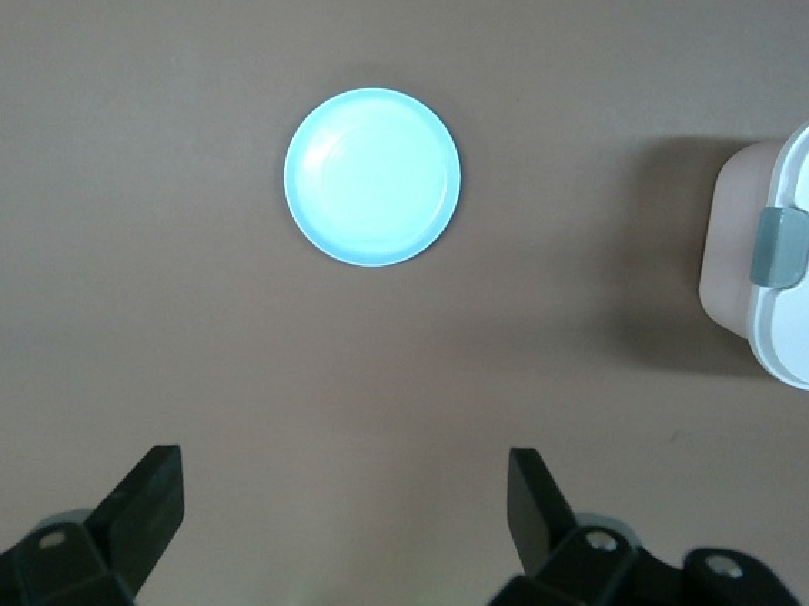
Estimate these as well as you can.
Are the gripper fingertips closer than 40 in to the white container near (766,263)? Yep
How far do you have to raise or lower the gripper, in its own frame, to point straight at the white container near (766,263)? 1.7 in up
